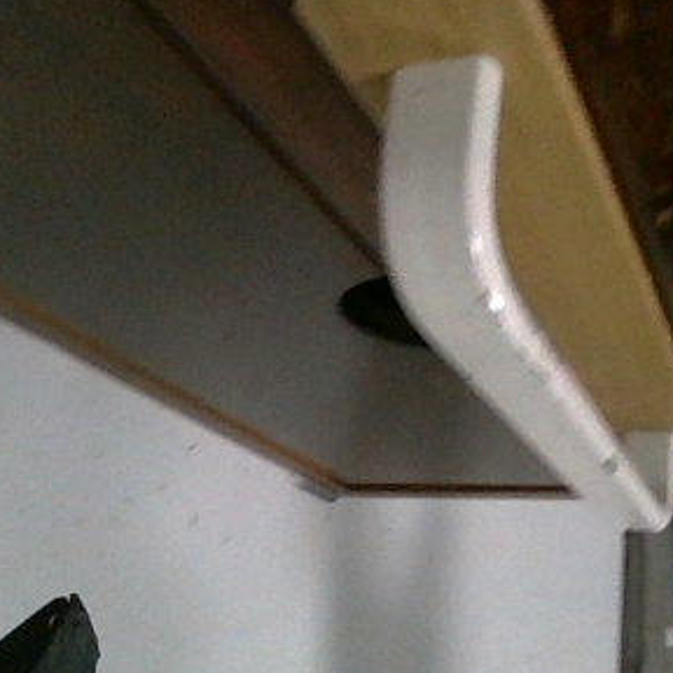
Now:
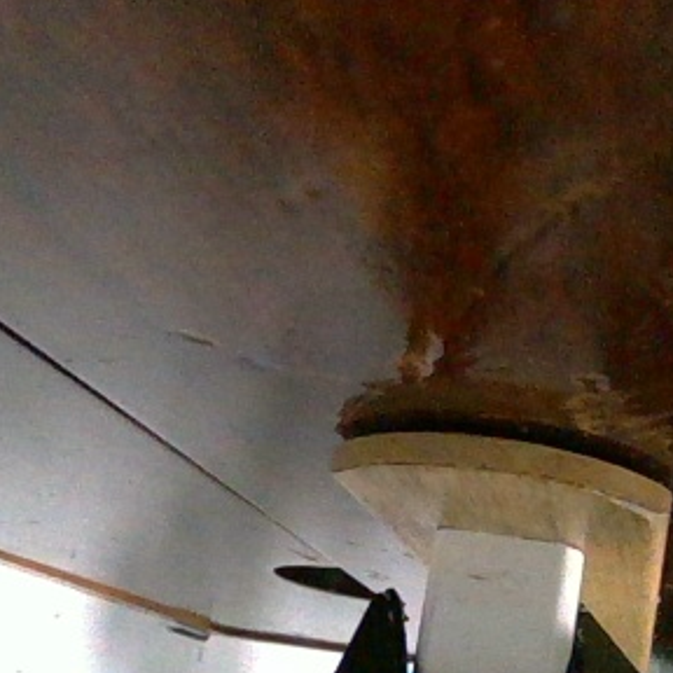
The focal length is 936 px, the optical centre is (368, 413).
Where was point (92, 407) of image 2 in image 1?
[143, 39]
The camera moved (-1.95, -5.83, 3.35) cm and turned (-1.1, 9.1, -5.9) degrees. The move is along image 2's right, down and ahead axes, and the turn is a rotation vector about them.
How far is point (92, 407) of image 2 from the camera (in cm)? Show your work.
Same point in image 1: (143, 39)
Lens distortion: small
Without the rotation = (143, 39) rotated by (1.1, -9.1, 5.9) degrees = (20, -32)
Shift in y = -32 - 407 = -439 px
Pixels from centre = -32 - 413 = -445 px
Depth = (focal length * move down - pixels from centre * move ahead) / shift = (936 * (-5.83) - (-445) * 3.35) / (-439) = (-5456.88 - (-1490.75)) / (-439) = -3966.13 / (-439) = 9.0 cm
